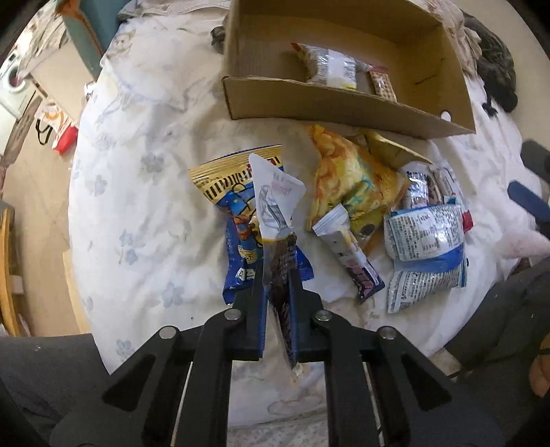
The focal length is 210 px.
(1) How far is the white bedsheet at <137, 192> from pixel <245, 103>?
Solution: 5.1 inches
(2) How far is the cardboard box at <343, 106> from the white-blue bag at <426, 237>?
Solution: 5.3 inches
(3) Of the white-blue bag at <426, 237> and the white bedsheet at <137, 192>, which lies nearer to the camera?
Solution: The white-blue bag
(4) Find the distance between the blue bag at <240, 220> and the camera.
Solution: 5.9 inches
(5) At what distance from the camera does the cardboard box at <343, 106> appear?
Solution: 6.3 inches
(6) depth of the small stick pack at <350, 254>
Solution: 6.1 inches
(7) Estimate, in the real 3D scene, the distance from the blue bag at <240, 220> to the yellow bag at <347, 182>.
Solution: 3.3 inches
